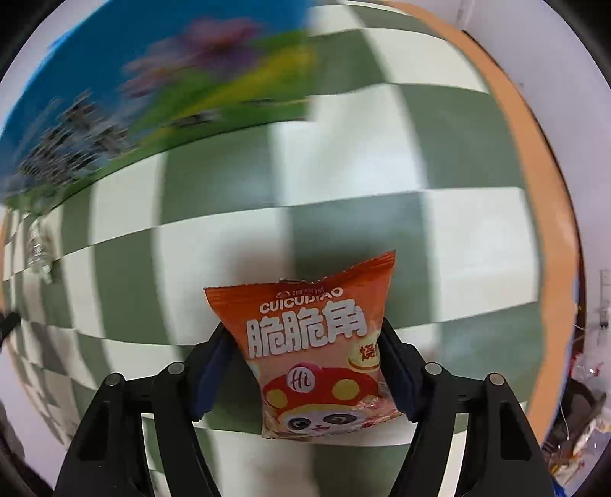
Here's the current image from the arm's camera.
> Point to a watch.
watch not visible
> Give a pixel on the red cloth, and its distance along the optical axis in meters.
not in this picture
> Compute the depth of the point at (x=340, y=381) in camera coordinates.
0.082m
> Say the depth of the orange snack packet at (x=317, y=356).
0.084m
